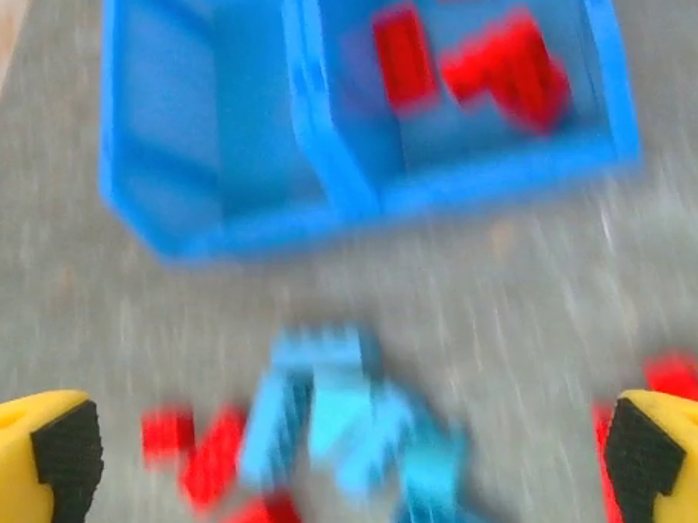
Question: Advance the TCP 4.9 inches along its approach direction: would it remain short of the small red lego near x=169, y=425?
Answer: yep

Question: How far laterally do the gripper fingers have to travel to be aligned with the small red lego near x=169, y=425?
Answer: The side offset from the fingertips to the small red lego near x=169, y=425 works out to 12.8 centimetres left.

